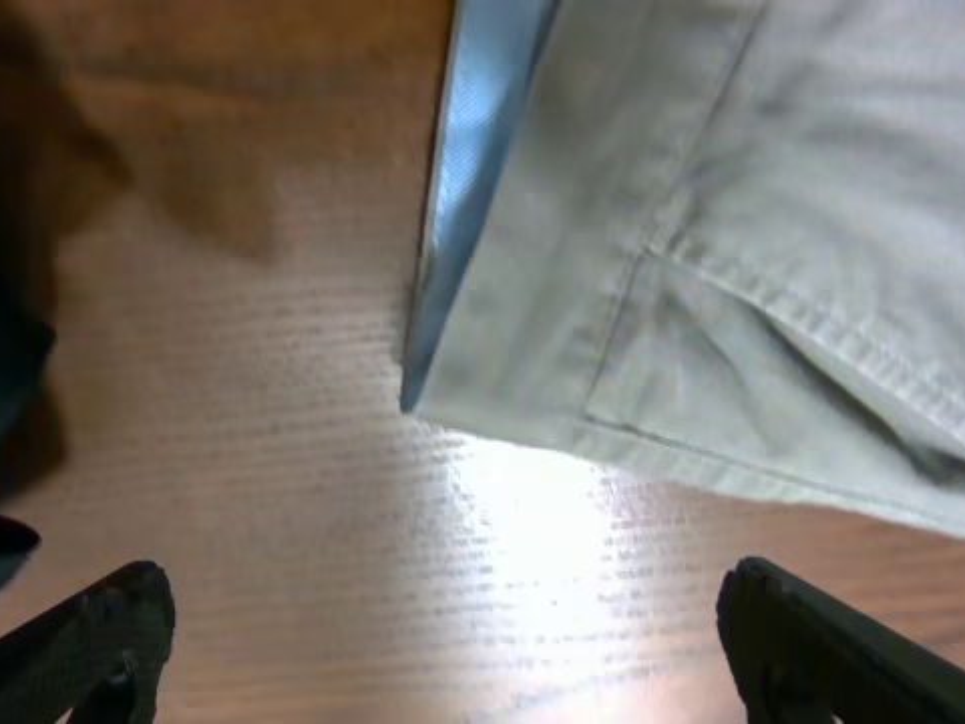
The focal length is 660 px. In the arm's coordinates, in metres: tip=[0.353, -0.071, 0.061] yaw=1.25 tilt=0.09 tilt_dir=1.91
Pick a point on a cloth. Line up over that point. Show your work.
Cloth: pixel (773, 302)
Spot straight below the gripper: (425, 385)
Error right in the image: about 0.084 m
Error up in the image: about 0.021 m
Image right, in the arm's axes = (cos(yaw), sin(yaw)) = (cos(1.25), sin(1.25)) = (0.315, 0.949)
Image up, in the arm's axes = (-sin(yaw), cos(yaw)) = (-0.949, 0.315)
Move = error right * image right + error up * image up = 0.084 * (0.315, 0.949) + 0.021 * (-0.949, 0.315) = (0.007, 0.086) m
Target = tip + move = (0.353, -0.071) + (0.007, 0.086) = (0.360, 0.015) m
Length of the move = sqrt(0.007^2 + 0.086^2) = 0.086 m
Lined up before moving (within 0.02 m)? 0.086 >= 0.02, so no
